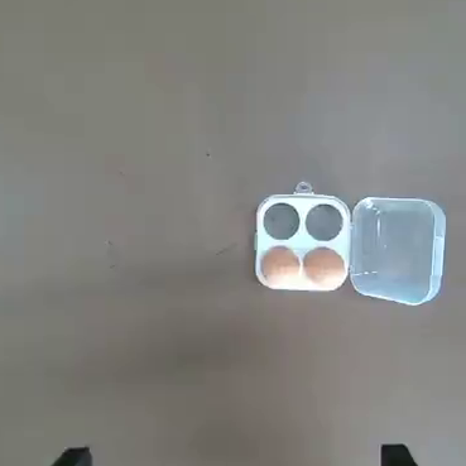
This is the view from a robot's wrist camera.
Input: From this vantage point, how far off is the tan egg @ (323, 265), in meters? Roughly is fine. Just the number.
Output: 0.53
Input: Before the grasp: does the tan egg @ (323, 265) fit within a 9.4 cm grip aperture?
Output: yep
